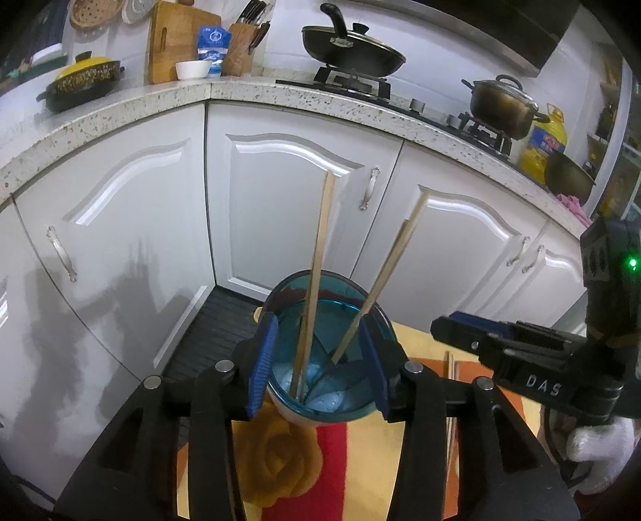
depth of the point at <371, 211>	22 inches.
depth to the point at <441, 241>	22 inches.
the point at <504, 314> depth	26 inches.
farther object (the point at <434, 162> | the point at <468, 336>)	The point at <434, 162>.
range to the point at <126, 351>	16 inches.
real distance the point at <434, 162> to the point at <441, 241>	8 inches.
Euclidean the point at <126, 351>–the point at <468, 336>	25 inches.
